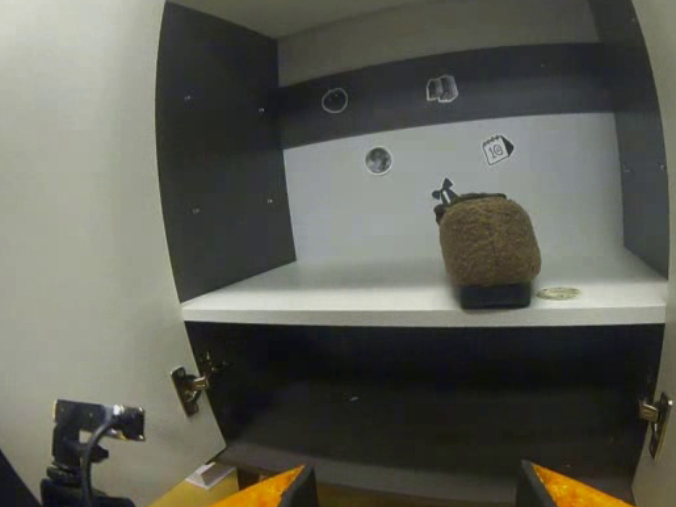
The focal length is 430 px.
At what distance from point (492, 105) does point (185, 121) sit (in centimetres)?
39.5

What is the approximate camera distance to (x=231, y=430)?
46.6cm

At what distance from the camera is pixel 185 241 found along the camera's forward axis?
0.467 meters

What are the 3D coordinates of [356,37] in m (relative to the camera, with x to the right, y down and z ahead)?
(0.011, -0.385, 0.580)

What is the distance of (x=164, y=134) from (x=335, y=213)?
0.299m

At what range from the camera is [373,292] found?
15.73 inches

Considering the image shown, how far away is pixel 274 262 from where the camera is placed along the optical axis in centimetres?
63.4

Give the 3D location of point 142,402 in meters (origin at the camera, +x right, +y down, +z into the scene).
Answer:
(-0.205, 0.160, 0.367)

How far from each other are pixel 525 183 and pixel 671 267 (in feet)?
1.039

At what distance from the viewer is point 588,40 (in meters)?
0.428

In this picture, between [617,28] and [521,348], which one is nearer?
[617,28]

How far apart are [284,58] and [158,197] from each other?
1.242 feet

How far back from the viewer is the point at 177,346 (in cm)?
42.6

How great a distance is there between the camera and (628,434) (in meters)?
0.319

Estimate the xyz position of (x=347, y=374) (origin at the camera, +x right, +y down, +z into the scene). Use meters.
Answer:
(0.010, 0.207, 0.611)

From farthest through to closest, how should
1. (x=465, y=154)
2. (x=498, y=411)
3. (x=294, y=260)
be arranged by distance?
(x=294, y=260)
(x=465, y=154)
(x=498, y=411)

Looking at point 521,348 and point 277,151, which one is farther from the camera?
point 277,151

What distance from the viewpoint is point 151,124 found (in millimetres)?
418

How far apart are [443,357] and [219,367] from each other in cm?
30.3

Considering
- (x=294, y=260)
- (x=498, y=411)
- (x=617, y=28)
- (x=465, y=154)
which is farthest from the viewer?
(x=294, y=260)

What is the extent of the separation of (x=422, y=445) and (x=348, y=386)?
0.621 ft

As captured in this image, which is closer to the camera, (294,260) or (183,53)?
(183,53)

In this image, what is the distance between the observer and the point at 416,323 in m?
0.317
